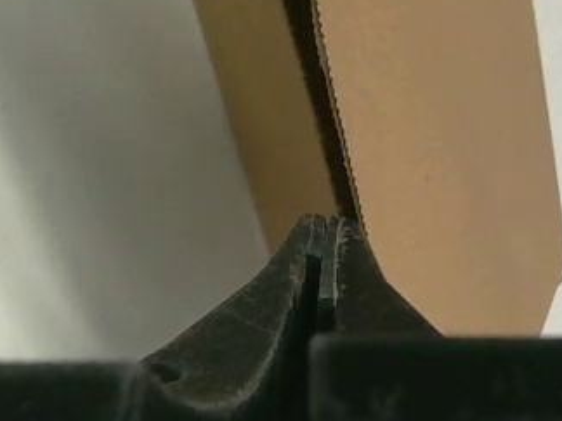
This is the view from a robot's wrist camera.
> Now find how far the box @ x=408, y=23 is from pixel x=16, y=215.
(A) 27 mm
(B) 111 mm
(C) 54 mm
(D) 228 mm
B
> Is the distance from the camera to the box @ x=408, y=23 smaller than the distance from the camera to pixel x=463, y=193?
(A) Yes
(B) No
A
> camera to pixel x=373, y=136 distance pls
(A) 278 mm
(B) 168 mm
B
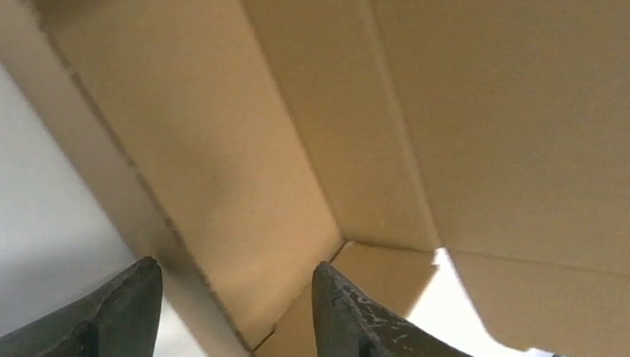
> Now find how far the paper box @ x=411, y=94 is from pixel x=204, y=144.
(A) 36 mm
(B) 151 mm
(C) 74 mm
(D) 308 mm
C
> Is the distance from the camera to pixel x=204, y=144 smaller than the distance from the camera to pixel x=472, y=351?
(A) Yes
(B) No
A
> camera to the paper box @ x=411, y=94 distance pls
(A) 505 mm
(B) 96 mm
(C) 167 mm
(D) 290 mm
C
